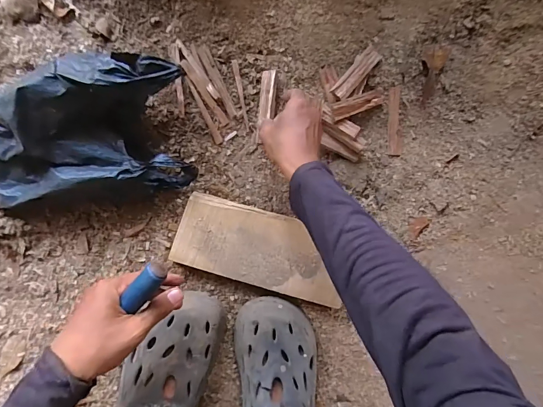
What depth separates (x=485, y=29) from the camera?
2.028 feet

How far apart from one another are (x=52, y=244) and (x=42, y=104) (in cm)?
20.5

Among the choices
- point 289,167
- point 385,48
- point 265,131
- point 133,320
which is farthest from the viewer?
point 385,48

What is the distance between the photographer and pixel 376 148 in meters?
0.578

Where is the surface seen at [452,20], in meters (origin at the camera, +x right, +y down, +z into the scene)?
(0.324, -0.329, 0.605)

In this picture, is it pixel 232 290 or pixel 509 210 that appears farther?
pixel 509 210

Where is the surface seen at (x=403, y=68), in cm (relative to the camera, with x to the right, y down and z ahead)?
(22.8, -23.4, 58.3)

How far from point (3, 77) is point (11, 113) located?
0.129 m

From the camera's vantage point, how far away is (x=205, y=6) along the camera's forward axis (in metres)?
0.528

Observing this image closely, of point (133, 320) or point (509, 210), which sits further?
point (509, 210)

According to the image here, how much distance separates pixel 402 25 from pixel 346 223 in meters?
0.423

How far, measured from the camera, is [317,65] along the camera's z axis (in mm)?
554

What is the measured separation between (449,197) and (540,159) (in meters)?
0.205

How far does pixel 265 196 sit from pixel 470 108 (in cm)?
41.9

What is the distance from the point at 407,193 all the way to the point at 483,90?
9.95 inches

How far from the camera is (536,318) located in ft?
1.909

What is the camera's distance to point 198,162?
0.518 metres

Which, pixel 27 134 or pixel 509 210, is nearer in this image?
pixel 27 134

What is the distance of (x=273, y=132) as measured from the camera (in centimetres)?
44.4

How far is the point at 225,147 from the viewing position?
53.1cm

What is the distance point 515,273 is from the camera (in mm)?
590

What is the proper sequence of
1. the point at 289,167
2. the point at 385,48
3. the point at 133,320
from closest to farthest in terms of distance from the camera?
1. the point at 133,320
2. the point at 289,167
3. the point at 385,48

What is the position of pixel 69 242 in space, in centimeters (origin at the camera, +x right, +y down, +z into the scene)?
(-29.8, 5.8, 49.7)
